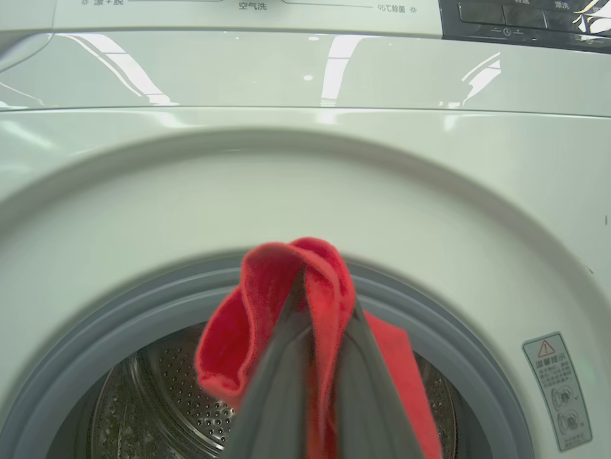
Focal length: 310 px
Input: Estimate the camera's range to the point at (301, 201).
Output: 173 millimeters
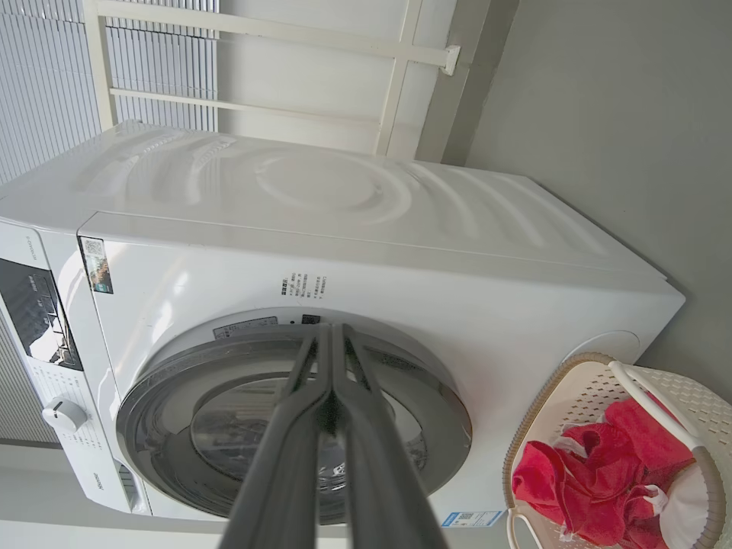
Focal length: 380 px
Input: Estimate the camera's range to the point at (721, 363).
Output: 445 millimeters
